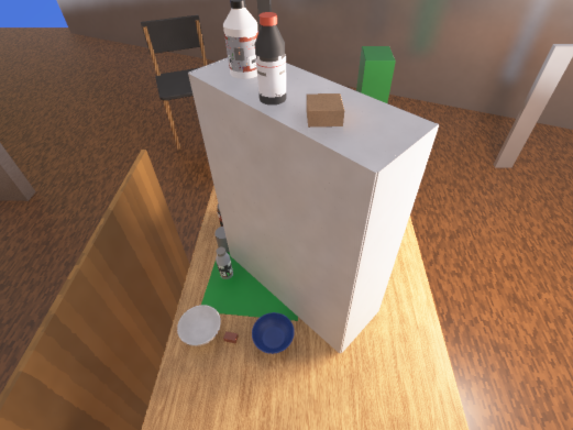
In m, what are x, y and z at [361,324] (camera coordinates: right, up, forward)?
(0.222, -0.322, 1.027)

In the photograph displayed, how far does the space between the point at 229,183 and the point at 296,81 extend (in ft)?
1.094

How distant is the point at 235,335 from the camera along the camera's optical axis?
3.466 ft

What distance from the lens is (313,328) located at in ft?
3.504

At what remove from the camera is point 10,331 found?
182.4 centimetres

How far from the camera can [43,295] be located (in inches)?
77.37

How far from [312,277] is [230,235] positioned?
39.0cm

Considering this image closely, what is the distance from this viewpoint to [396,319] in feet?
3.598

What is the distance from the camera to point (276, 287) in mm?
1115

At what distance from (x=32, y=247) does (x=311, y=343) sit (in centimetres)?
200.8

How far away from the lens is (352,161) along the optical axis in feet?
1.829

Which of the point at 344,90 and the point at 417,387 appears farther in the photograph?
the point at 417,387

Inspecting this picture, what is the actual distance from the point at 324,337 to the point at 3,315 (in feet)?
5.959

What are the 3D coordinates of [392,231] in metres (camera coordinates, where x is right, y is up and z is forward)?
(0.231, -0.035, 0.757)

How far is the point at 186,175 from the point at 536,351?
93.75 inches

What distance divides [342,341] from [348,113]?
62.6 cm

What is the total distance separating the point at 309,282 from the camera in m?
0.916

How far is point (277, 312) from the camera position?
3.554 ft

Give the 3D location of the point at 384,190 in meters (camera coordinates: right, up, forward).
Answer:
(0.168, 0.042, 0.592)
